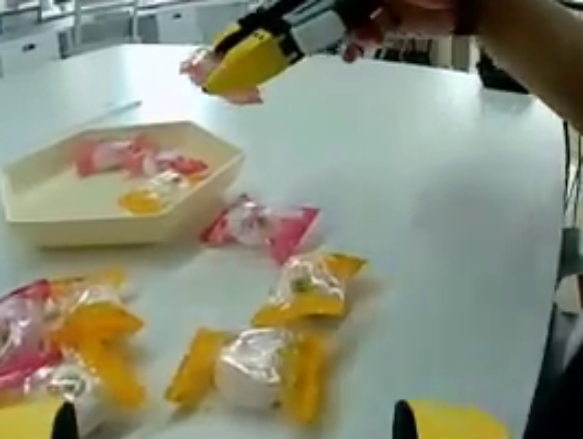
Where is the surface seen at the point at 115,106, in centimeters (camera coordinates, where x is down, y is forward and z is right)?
(-16.9, 64.7, -26.4)

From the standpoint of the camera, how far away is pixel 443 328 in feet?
0.783

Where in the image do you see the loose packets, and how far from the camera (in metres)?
[261,367], 0.190 metres

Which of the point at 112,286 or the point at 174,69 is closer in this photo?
the point at 112,286

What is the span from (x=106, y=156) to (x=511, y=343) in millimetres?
368

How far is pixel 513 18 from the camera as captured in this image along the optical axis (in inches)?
11.62

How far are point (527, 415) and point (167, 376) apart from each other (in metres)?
0.174

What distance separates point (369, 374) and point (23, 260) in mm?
247

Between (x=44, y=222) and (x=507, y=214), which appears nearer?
(x=44, y=222)

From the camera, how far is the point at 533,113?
1.898ft

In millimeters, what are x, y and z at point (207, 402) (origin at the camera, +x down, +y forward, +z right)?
(85, 199, -37)

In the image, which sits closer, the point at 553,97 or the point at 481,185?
the point at 553,97

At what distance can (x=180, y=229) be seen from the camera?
12.54 inches

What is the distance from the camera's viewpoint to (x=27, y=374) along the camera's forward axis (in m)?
0.188

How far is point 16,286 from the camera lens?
267 millimetres

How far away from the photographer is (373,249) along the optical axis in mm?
308

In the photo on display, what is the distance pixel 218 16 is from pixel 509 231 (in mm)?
3491

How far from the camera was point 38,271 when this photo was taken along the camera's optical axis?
0.926 feet
